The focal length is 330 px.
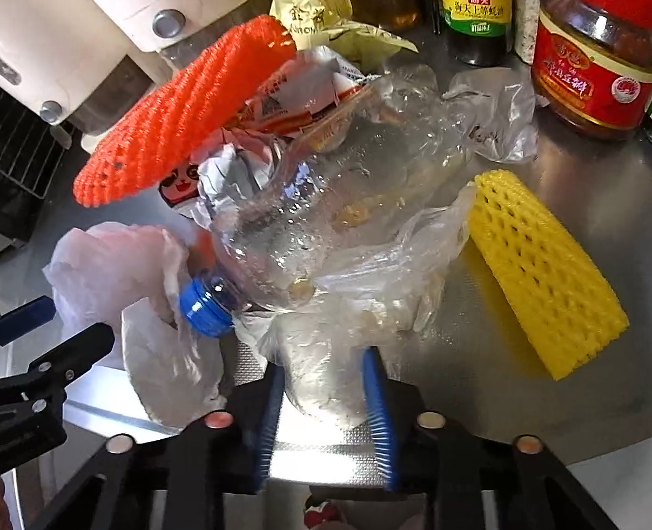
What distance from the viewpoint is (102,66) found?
0.772 feet

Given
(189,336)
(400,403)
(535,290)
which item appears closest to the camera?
(400,403)

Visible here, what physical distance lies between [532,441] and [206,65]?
16.1 cm

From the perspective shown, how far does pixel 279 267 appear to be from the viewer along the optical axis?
0.129 metres

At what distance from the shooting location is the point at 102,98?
0.880ft

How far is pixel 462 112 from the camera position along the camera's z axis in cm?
14.6

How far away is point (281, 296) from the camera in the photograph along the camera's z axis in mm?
129

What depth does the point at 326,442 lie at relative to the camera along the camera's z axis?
0.141m

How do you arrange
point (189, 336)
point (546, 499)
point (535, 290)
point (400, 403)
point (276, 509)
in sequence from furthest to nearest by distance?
point (276, 509) > point (189, 336) > point (535, 290) > point (400, 403) > point (546, 499)

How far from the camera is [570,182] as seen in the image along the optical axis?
0.488 ft

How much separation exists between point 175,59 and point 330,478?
333mm

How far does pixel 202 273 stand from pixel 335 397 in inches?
3.14

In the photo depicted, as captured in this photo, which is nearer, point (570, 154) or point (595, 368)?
point (595, 368)

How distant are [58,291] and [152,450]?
11.4 centimetres

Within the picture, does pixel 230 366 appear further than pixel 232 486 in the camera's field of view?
Yes

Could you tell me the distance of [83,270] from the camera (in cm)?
12.9

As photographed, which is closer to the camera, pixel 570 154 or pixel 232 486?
pixel 232 486

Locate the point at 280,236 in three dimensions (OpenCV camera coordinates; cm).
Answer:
(-1.8, -1.1, 13.0)

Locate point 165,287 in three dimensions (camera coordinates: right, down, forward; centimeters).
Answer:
(-8.0, 1.1, 15.3)

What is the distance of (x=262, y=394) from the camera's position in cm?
9.0

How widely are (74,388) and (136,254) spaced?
0.163m

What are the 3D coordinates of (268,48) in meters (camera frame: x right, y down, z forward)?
(-0.023, -0.089, 0.115)

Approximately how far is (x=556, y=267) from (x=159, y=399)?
0.574 feet
